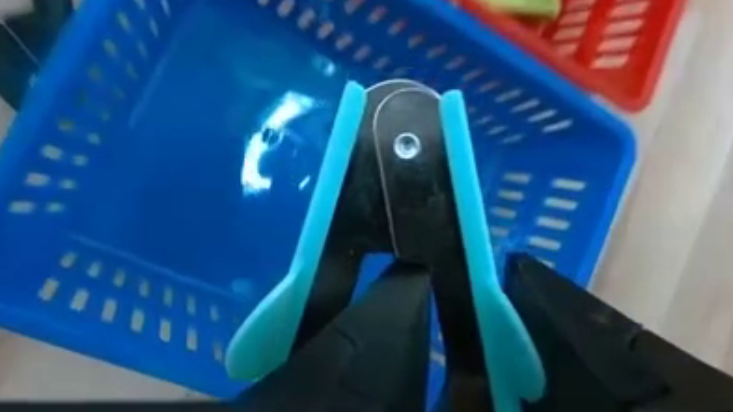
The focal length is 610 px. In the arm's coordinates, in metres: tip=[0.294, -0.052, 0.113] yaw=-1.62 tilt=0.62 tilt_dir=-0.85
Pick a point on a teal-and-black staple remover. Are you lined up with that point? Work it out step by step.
Teal-and-black staple remover: pixel (407, 233)
Spot straight below the gripper: (281, 245)
Gap right in the image ≈ -0.015 m, ignoring height (the point only appears right of the landing spot because of the viewpoint)
Gap up in the image ≈ 0.009 m
Image right, in the arm's axes = (cos(yaw), sin(yaw)) = (cos(-1.62), sin(-1.62)) = (-0.049, -0.999)
Image up, in the arm's axes = (-sin(yaw), cos(yaw)) = (0.999, -0.049)
Move = gap right × image right + gap up × image up = -0.015 × (-0.049, -0.999) + 0.009 × (0.999, -0.049) = (0.010, 0.015) m
New position = tip + move = (0.294, -0.052) + (0.010, 0.015) = (0.304, -0.037) m
Length of the move = √(0.010² + 0.015²) = 0.018 m
Lined up (within 0.02 m)? 0.018 < 0.02, so yes
